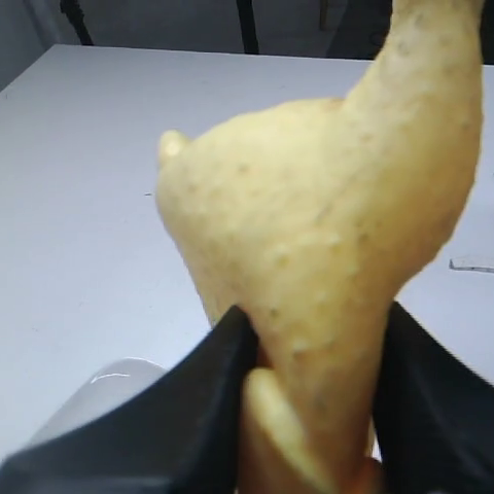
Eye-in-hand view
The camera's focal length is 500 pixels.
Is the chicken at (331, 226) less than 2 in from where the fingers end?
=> Yes
